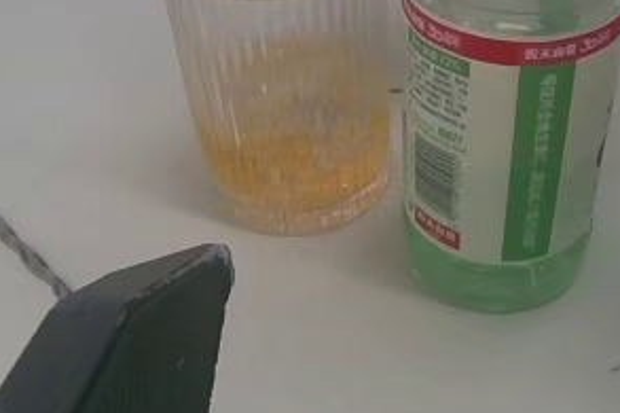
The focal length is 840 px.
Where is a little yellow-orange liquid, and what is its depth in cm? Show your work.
Location: (295, 132)
Edge pixels: (199, 136), (388, 136)
Span in pixels = 388 - 199 = 189 px
Actual span ≈ 6.2 cm
Distance = focal length × actual span / span in pixels = 840 × 6.2 / 189 = 27.6 cm
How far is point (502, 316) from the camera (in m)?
0.26
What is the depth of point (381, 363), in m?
0.24
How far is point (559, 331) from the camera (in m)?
0.25
